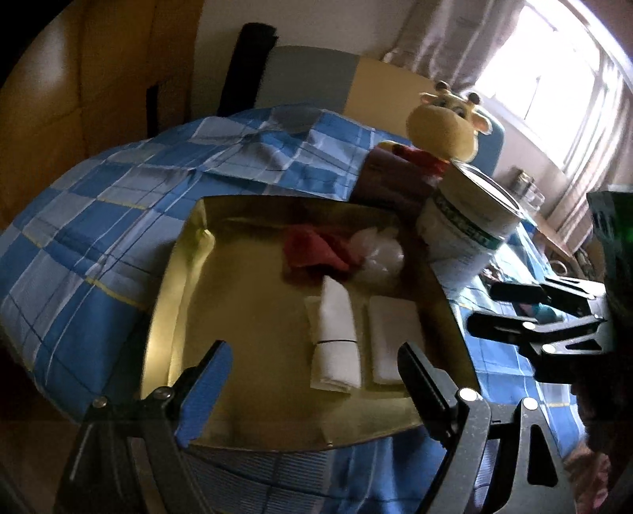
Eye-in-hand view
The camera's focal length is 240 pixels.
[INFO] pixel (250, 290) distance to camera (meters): 0.258
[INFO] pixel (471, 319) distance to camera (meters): 0.126
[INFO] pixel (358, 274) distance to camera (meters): 0.289
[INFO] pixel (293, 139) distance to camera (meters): 0.566
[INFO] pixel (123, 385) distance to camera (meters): 0.157
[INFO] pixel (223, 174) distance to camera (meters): 0.407
